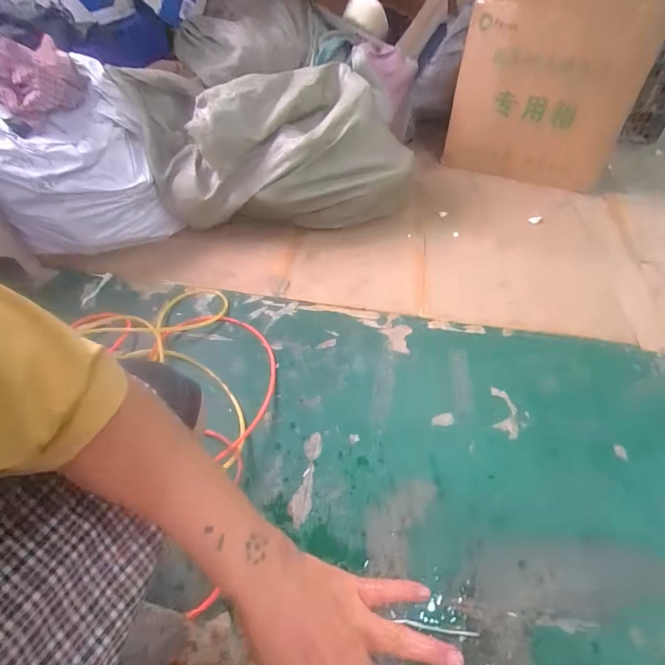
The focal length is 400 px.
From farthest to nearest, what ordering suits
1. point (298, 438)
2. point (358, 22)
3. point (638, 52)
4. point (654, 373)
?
point (358, 22) > point (638, 52) > point (654, 373) > point (298, 438)

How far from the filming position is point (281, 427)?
870 mm

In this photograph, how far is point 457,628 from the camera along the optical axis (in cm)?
62.7

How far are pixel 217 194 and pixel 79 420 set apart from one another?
1090 mm

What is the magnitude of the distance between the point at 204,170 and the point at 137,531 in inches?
43.14

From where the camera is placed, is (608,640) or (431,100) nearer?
(608,640)

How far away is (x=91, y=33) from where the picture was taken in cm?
121.8

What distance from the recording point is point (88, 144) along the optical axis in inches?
40.36

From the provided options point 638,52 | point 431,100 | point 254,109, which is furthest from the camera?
point 431,100

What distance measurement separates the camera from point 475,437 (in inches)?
33.02

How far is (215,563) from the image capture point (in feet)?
0.94

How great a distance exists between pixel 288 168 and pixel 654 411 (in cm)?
113.2

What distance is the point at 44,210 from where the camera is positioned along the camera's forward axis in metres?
1.08

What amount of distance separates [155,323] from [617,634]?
1098 mm

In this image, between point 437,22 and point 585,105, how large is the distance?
730 millimetres

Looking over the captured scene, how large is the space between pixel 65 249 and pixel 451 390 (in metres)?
1.14

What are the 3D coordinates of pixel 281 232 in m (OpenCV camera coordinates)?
(-0.169, -0.329, 1.305)

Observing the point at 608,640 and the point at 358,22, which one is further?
the point at 358,22

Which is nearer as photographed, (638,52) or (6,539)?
(6,539)

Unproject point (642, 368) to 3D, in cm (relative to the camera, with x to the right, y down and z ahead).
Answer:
(77.2, 8.9, 99.0)

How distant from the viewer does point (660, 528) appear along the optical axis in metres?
0.71

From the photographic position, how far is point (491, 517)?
2.405 ft

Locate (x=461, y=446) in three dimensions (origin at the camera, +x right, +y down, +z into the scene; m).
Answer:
(0.267, 0.236, 0.826)
